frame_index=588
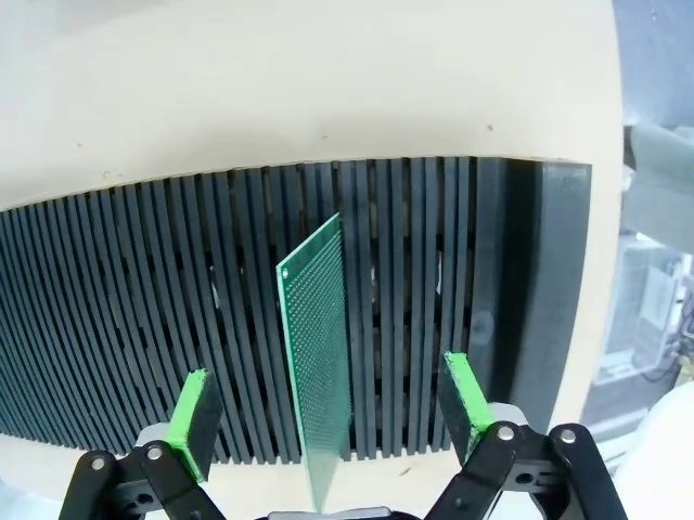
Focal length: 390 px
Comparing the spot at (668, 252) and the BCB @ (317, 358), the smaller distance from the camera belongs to the BCB @ (317, 358).
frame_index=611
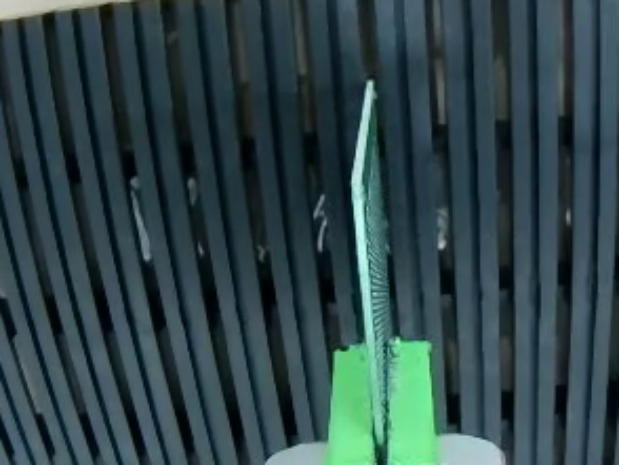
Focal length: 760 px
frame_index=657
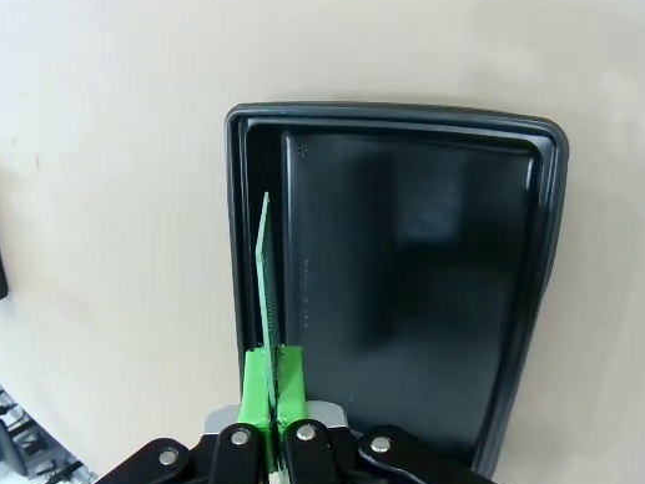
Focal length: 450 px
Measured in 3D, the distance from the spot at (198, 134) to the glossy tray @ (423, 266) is 141 millimeters.
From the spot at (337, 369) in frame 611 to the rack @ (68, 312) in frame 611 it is 101 millimeters.
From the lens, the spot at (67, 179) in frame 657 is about 323 millimeters away.
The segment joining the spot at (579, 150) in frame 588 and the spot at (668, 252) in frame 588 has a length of 1433 millimeters.
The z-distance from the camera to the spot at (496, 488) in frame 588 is 75 millimeters.
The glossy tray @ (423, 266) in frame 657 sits 195 millimeters from the camera.
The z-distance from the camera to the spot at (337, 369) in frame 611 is 138 millimeters.
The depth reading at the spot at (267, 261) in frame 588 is 182 millimeters.
